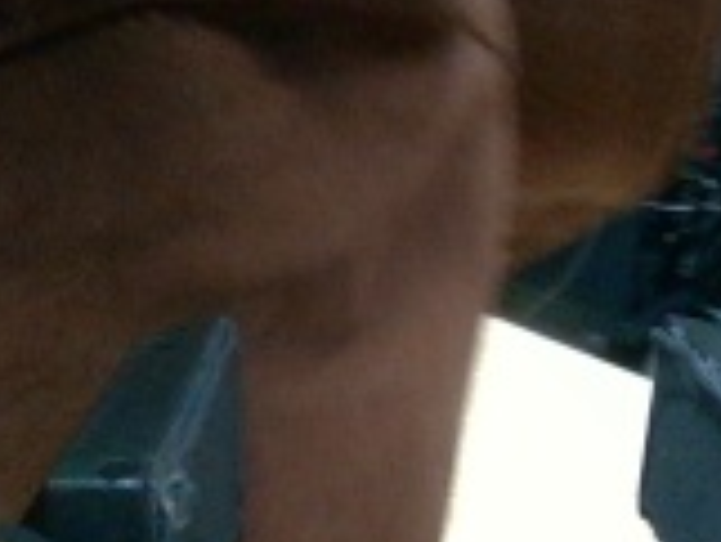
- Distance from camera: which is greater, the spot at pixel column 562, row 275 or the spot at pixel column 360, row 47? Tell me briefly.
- Farther: the spot at pixel column 562, row 275
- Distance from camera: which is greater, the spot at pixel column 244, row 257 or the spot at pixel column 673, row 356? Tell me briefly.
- Farther: the spot at pixel column 244, row 257
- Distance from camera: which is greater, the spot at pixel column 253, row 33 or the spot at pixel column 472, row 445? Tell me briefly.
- Farther: the spot at pixel column 472, row 445
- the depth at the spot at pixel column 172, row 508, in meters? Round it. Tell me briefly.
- About 0.07 m.
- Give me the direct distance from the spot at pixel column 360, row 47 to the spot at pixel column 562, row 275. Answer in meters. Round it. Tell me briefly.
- My estimate is 1.75 m.
